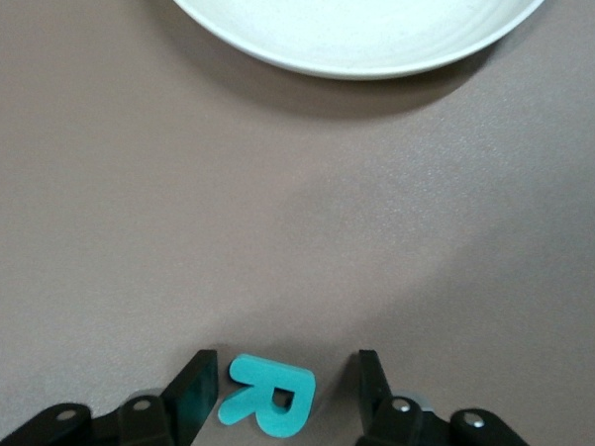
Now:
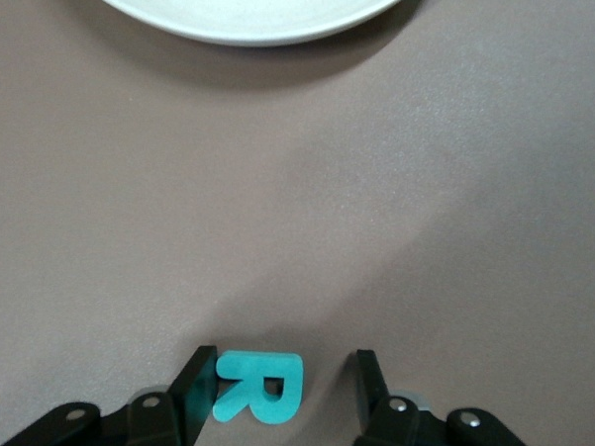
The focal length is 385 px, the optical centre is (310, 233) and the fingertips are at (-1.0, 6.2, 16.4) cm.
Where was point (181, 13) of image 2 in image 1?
[264, 40]
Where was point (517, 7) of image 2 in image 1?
[586, 64]
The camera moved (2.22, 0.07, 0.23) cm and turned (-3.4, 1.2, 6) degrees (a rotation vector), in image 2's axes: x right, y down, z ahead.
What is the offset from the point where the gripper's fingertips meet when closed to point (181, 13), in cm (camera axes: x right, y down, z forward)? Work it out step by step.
Same point in image 1: (264, 40)
Lens distortion: small
With the camera's turn undone = (264, 40) rotated by (3.4, -1.2, -6) degrees = (232, 16)
Shift in x = 232 − 181 = 51 px
Pixels from centre = 232 − 310 = -78 px
Depth = (focal length × move right − pixels from centre × move ahead) / shift = (385 × 2.22 − (-78) × 0.23) / 51 = (854.7 − (-17.94)) / 51 = 872.64 / 51 = 17.1 cm
Right of the camera = (x − centre x) × depth / focal length = (181 − 310) × 17.1 / 385 = -5.7 cm
Down from the camera = (y − centre y) × depth / focal length = (13 − 233) × 17.1 / 385 = -9.8 cm
Offset = (right, down, depth) − fingertips = (-5.7, -9.8, 17.1) − (-1.0, 6.2, 16.4) = (-4.7, -16.0, 0.7) cm
Between the fingers? no
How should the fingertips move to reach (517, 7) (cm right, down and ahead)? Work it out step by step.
Same point in image 1: (586, 64)
Lens distortion: small
With the camera's turn undone = (586, 64) rotated by (3.4, -1.2, -6) degrees = (562, 10)
Shift in x = 562 − 517 = 45 px
Pixels from centre = 562 − 310 = 252 px
Depth = (focal length × move right − pixels from centre × move ahead) / shift = (385 × 2.22 − 252 × 0.23) / 45 = (854.7 − 57.96) / 45 = 796.74 / 45 = 17.7 cm
Right of the camera ≈ 9.6 cm
Down from the camera ≈ -10.6 cm
Offset = (right, down, depth) − fingertips = (9.6, -10.6, 17.7) − (-1.0, 6.2, 16.4) = (10.6, -16.8, 1.3) cm
Between the fingers? no
